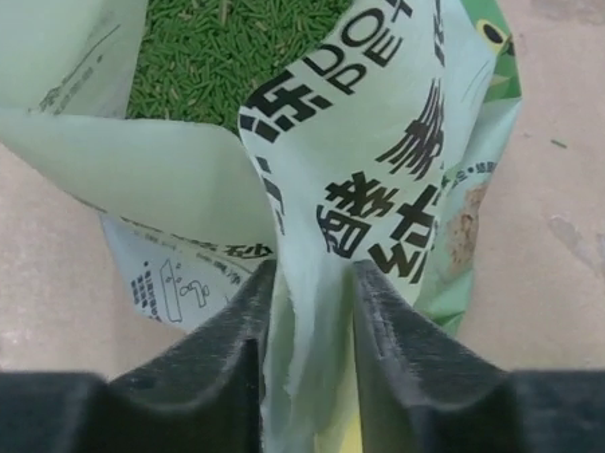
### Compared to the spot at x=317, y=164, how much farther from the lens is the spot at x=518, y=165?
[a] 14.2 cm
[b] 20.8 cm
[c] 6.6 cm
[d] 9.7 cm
[b]

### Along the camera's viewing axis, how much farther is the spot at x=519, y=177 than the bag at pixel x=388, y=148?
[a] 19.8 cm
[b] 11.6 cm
[a]

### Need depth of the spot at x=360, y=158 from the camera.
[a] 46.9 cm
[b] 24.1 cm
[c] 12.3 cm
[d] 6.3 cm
[c]

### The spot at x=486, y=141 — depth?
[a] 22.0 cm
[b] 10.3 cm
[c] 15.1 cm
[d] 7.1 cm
[a]

